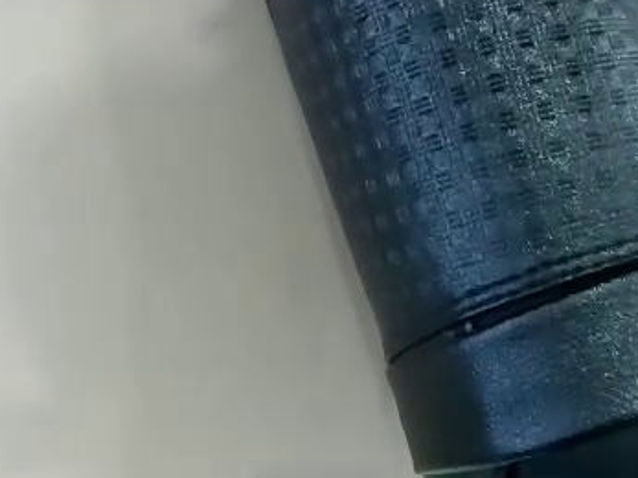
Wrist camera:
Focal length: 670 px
From the viewpoint of this photo, the surface at (171, 377) is 18.3 cm away.
From the lens, the surface at (587, 421) is about 8.9 cm away.
The range from the camera to the surface at (519, 398) is 9.4 cm.
